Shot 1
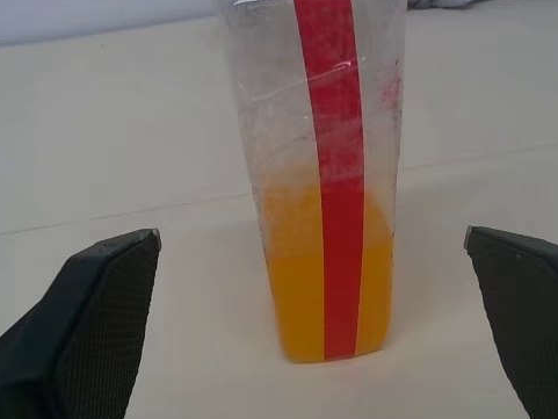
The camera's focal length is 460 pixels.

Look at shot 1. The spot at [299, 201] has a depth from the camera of 14 centimeters.
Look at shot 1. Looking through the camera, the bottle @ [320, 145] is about 13 centimeters away.
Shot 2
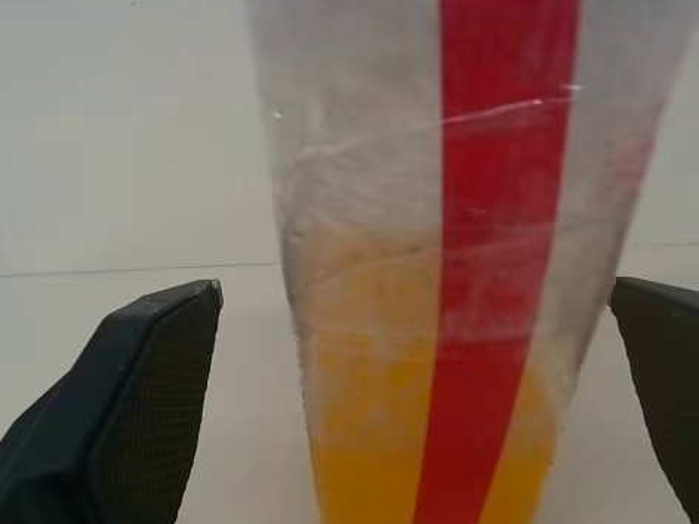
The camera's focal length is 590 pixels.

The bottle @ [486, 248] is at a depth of 7 centimeters.
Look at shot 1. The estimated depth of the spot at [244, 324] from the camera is 18 centimeters.
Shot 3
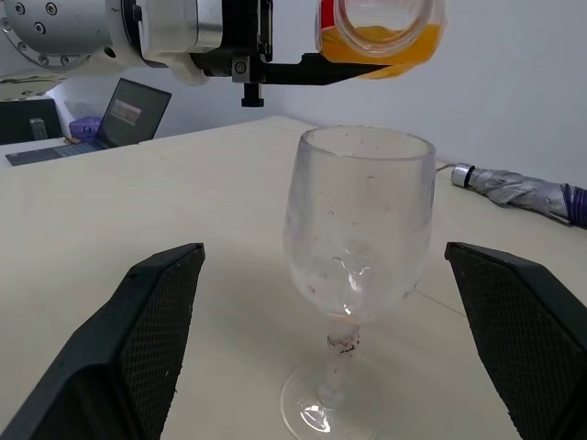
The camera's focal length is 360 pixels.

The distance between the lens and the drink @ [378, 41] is 16 centimeters.
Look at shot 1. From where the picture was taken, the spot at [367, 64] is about 12 centimeters away.
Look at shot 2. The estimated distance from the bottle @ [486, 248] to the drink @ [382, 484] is 4 centimeters.
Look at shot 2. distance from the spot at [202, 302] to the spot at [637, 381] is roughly 6 centimeters
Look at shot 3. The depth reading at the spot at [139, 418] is 6 centimeters.
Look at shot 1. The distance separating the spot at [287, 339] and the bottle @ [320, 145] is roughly 7 centimeters.
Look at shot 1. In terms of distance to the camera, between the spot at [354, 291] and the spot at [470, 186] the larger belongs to the spot at [470, 186].
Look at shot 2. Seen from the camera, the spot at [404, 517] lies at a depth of 9 centimeters.
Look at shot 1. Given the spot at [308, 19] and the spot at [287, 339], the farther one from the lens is the spot at [287, 339].
